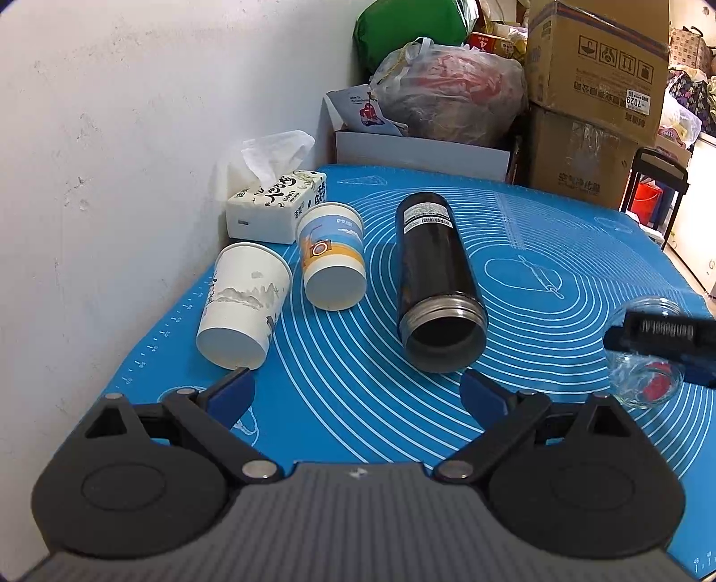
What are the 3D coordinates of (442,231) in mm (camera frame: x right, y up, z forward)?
(70, 52, 275)

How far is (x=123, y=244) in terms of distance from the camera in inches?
9.31

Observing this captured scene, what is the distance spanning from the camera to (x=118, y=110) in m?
0.190

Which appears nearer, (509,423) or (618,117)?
(509,423)

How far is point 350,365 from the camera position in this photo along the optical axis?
0.241 metres

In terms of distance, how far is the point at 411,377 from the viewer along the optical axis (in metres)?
0.232

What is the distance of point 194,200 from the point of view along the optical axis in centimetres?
32.2

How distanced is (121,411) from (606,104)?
72.7 cm

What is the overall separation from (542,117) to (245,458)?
75.0cm

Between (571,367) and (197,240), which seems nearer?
(571,367)

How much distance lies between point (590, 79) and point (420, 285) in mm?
559

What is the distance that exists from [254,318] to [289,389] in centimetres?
5.5

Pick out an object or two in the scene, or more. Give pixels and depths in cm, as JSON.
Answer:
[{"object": "tissue box", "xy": [274, 202], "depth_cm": 35.4}, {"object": "plastic bag", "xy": [448, 90], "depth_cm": 58.3}, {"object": "mat", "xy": [570, 365], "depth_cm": 23.4}, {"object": "white wall", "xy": [112, 157], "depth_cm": 20.1}, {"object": "black thermos", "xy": [436, 277], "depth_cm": 22.6}]

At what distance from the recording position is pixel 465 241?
39.5 cm

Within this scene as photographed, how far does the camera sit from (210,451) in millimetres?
63

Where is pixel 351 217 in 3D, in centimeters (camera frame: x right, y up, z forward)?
(-0.8, 7.1, 30.9)

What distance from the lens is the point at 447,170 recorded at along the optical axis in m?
0.613

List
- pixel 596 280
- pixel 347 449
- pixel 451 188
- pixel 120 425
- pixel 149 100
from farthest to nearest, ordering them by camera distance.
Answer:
pixel 451 188 > pixel 596 280 > pixel 149 100 > pixel 347 449 > pixel 120 425
